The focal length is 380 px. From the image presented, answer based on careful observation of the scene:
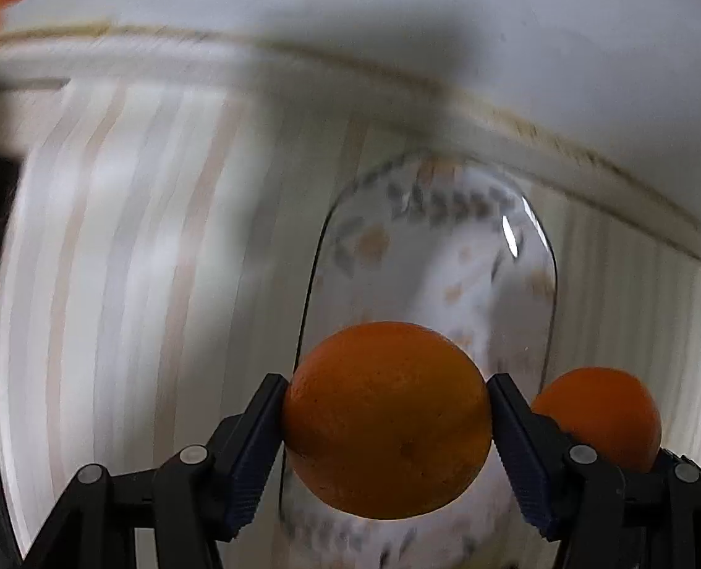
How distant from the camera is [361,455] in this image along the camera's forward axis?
0.090 metres

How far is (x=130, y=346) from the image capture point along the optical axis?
196mm

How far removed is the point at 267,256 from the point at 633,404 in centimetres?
19.8

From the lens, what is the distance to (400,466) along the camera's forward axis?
8.9 centimetres

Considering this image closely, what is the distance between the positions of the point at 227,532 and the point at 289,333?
6.08 inches

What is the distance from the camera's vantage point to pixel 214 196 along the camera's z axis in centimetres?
20.9

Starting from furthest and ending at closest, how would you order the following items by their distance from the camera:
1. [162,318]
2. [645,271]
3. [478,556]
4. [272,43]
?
[645,271]
[478,556]
[162,318]
[272,43]

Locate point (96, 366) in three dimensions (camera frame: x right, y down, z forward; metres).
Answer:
(-0.156, 0.049, 0.190)

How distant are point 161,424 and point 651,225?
43.5cm

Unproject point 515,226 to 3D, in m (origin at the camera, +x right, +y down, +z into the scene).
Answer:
(0.107, -0.038, 0.229)

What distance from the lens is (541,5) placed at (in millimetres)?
111

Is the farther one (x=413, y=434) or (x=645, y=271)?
(x=645, y=271)

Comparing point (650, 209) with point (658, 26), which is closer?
point (658, 26)

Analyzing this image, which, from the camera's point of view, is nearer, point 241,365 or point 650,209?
point 241,365

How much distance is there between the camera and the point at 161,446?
0.197 m

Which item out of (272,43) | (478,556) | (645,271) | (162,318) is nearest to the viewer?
(272,43)

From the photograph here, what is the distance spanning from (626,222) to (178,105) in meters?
0.377

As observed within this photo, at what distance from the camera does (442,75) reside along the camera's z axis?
185mm

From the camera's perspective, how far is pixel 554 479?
0.205 ft

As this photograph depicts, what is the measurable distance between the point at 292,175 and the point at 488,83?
0.127 m

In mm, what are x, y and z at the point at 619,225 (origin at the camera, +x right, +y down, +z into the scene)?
(241, -53, 277)

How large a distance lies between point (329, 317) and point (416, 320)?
54 millimetres

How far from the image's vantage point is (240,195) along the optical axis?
0.212m
